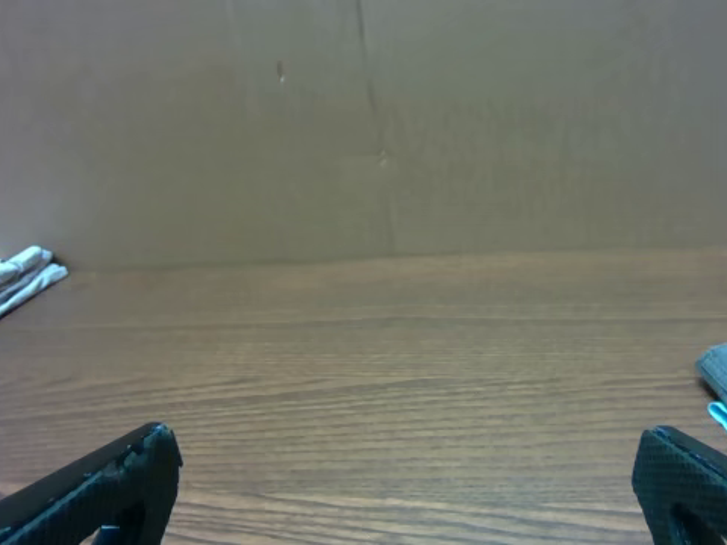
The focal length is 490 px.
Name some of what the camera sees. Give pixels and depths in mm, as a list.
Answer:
- brown wall (380, 123): 567 mm

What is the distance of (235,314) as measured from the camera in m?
0.568

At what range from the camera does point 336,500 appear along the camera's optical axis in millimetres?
313

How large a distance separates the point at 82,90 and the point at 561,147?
574 millimetres

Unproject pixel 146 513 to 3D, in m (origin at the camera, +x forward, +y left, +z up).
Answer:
(0.088, 0.037, -0.042)

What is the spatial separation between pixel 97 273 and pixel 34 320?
5.16 inches

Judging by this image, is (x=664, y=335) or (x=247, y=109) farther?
(x=247, y=109)

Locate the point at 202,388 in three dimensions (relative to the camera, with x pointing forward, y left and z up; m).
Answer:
(0.447, 0.141, -0.102)

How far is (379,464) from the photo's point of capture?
33.4 centimetres

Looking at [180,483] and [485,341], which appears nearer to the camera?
[180,483]

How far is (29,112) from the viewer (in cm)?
65.1

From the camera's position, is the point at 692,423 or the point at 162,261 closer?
the point at 692,423

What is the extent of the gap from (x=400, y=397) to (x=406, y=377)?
0.026m

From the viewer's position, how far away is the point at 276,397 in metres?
0.418

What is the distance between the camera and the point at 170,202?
67.1 cm

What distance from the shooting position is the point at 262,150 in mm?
610

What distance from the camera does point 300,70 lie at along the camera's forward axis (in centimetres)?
55.7

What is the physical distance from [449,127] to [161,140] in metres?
0.356
